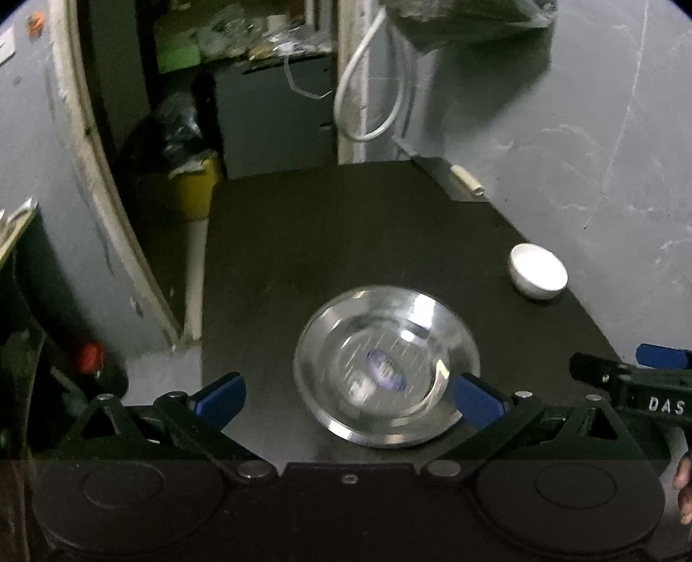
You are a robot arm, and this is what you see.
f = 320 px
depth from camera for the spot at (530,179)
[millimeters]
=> 431 millimeters.
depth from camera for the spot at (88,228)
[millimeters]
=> 712 millimeters.
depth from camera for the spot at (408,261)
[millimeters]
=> 421 millimeters.
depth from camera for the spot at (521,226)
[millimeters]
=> 480 millimeters.
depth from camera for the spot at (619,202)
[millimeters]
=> 284 millimeters.
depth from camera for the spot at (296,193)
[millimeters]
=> 533 millimeters.
